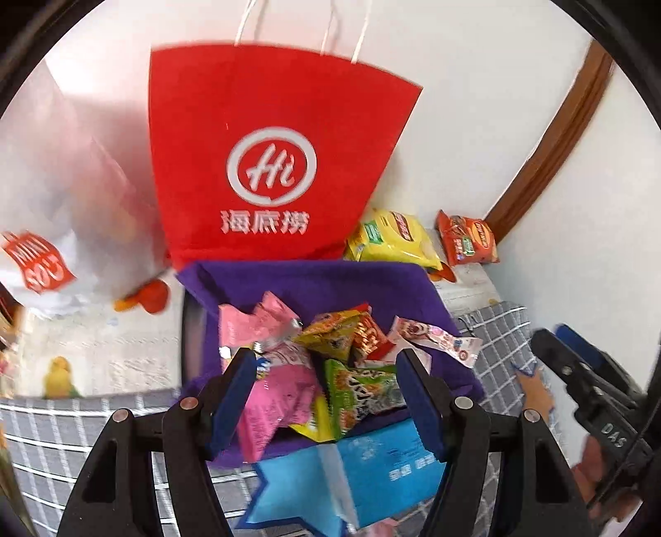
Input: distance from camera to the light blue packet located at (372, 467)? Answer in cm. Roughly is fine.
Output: It's 17 cm away.
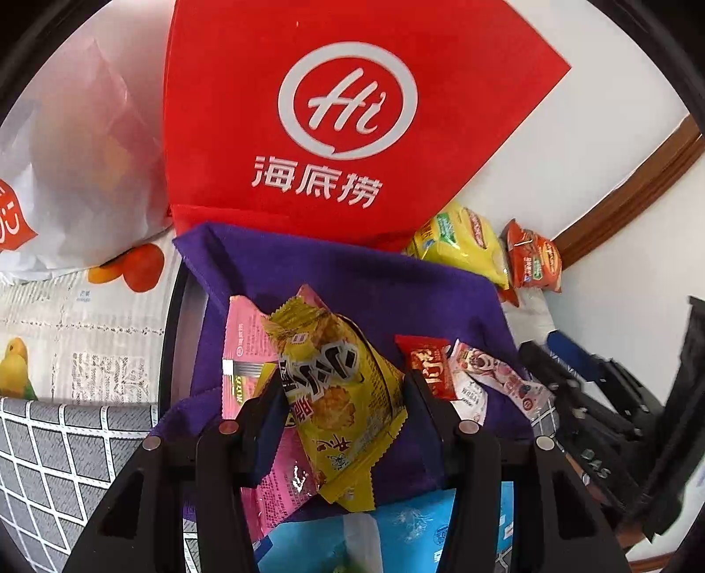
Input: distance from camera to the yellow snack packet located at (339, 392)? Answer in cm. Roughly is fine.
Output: It's 9 cm away.
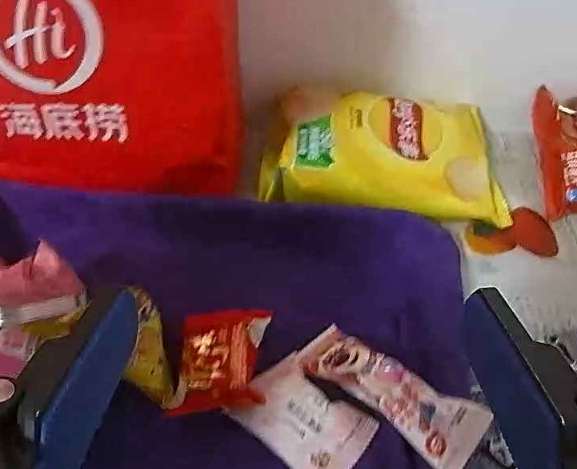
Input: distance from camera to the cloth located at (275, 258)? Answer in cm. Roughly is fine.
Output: It's 33 cm away.
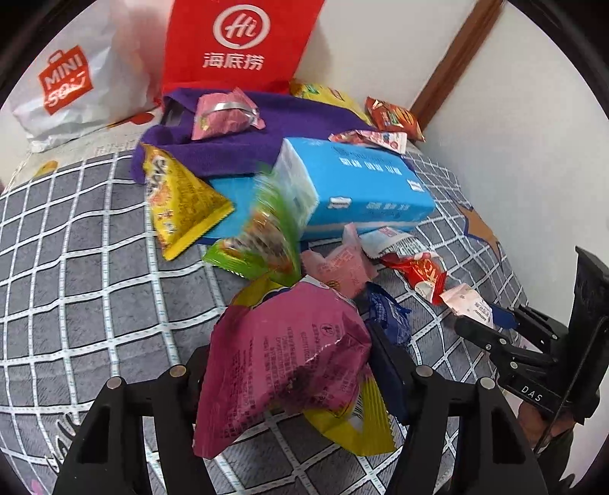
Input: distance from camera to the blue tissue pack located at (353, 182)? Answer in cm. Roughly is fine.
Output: It's 18 cm away.
